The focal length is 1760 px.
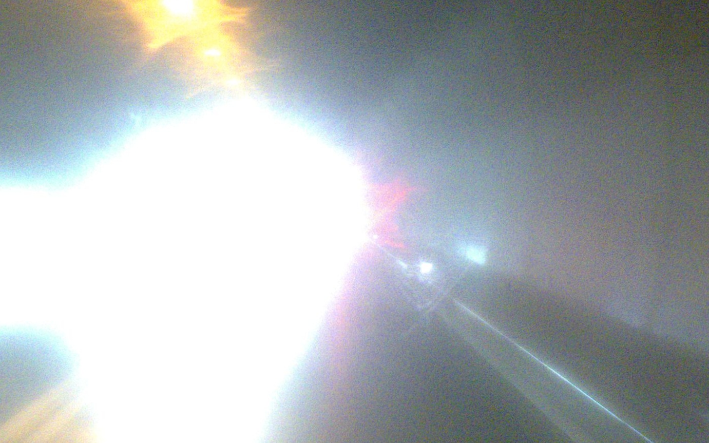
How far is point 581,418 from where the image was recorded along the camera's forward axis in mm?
12032

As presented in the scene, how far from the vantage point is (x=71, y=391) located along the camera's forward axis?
516 inches

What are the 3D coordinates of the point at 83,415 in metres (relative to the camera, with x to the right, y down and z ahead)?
(-1.89, 1.34, 12.27)

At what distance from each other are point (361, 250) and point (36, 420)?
23946mm

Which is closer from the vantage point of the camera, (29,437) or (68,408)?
(29,437)

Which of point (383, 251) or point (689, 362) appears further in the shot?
point (383, 251)

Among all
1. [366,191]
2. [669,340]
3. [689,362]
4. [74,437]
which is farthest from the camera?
[366,191]

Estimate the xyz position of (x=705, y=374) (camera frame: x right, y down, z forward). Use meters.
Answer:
(2.73, 1.18, 13.76)

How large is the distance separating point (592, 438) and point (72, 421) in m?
3.59

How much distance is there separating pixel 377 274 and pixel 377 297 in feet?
1.54

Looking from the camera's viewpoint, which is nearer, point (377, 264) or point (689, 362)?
point (689, 362)

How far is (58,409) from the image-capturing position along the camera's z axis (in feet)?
40.5

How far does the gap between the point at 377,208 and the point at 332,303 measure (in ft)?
6.98

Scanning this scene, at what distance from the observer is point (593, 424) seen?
1204cm

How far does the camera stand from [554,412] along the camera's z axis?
1271cm

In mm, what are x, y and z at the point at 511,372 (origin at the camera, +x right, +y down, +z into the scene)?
(1361, 1302, 15269)

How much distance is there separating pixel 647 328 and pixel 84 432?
7547 millimetres

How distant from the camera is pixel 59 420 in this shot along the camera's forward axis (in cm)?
1173

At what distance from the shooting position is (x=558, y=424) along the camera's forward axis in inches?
472

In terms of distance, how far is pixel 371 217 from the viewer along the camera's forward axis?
35.6m

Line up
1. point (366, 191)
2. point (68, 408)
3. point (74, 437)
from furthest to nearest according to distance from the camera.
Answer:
point (366, 191), point (68, 408), point (74, 437)

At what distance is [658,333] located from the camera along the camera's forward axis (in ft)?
56.2

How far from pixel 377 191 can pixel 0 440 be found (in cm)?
2562
